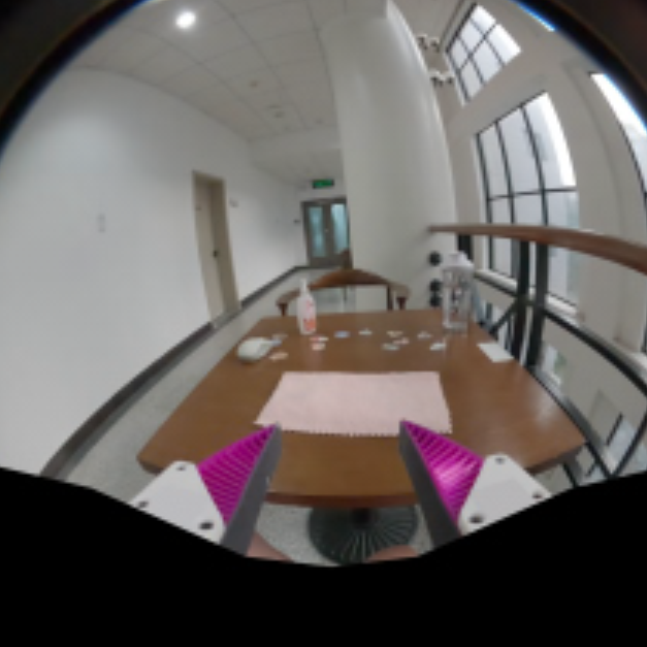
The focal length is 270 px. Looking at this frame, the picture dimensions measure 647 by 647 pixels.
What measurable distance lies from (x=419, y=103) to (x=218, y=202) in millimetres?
3377

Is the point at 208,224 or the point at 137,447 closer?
the point at 137,447

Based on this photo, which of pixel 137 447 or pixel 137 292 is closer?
pixel 137 447

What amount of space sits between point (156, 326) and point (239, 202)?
9.859 ft

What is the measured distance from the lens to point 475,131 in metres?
4.190

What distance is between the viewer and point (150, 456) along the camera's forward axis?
12.52 inches

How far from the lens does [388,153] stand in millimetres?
1553

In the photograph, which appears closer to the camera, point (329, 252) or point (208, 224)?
point (208, 224)

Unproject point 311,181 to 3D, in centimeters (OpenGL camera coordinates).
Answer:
(-39.3, 421.8, -725.8)

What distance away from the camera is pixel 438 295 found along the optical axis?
1.723 m

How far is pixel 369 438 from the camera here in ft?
1.157

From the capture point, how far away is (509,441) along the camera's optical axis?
0.281 metres

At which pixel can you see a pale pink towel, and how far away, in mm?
(357,400), 440 mm

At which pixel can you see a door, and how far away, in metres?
(215, 249), 4.015 metres

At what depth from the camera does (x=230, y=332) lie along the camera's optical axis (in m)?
3.365

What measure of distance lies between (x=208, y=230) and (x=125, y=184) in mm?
2043

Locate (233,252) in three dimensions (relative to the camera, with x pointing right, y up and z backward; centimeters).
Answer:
(-149.4, 117.7, -422.5)

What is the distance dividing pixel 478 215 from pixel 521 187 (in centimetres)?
163.0

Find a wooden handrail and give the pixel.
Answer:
(592, 243)

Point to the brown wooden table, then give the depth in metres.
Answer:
(218,431), 0.388 metres

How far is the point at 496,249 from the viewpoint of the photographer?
5021mm

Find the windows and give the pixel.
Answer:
(518, 168)
